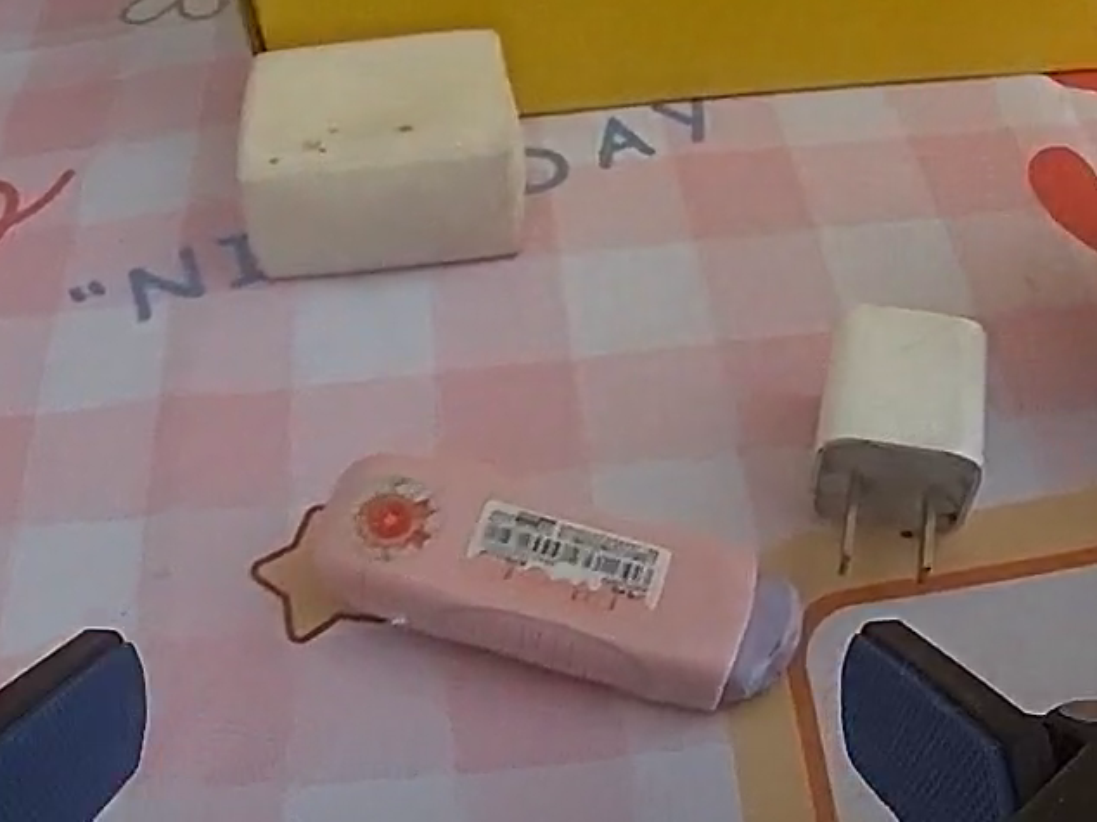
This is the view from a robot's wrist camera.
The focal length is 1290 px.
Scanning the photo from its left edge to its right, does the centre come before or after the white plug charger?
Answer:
Before.
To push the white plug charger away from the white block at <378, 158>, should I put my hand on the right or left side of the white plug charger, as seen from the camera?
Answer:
Left.
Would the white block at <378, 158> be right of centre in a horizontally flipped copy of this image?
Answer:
Yes.
